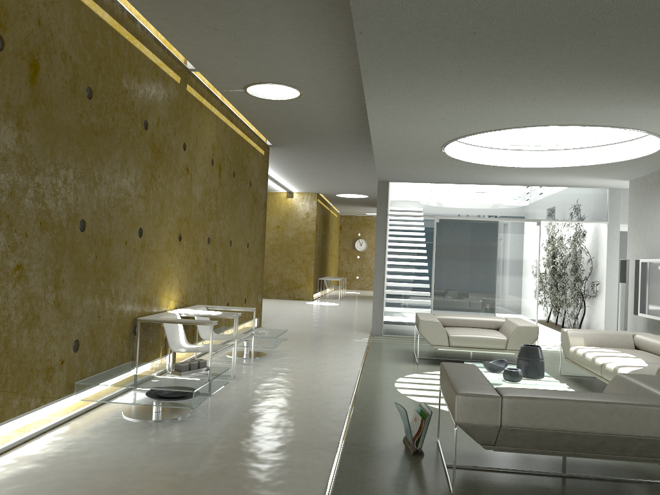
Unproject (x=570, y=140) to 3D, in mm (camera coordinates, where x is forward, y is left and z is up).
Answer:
(7500, -3159, 1400)

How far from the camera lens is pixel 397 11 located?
3.24 metres

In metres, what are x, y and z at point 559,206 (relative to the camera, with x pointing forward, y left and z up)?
(9.75, -3.91, 0.70)

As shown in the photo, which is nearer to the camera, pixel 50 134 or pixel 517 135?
pixel 50 134

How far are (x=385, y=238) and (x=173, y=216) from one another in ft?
15.7

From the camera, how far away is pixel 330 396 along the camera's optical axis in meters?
5.33

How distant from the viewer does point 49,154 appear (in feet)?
12.6

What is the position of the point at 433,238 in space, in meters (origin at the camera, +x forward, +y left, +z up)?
(9.95, -1.80, 0.15)

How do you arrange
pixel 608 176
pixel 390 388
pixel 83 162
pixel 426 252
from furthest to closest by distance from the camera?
1. pixel 426 252
2. pixel 608 176
3. pixel 390 388
4. pixel 83 162

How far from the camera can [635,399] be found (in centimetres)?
314

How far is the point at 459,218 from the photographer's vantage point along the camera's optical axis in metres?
9.85

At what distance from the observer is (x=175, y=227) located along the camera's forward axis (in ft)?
20.1

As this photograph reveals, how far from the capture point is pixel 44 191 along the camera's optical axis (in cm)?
381

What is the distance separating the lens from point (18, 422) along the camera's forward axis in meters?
3.68

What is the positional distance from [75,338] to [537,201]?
7.91m

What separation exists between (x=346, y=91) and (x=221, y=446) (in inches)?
178

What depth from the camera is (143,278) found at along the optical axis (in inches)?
212

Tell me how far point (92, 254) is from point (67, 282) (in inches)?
15.0

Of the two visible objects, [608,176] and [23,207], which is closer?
[23,207]

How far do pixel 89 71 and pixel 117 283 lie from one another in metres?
1.73

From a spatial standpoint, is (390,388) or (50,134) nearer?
(50,134)

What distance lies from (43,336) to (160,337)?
2014 mm

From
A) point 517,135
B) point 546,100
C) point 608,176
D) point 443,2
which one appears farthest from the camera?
point 608,176
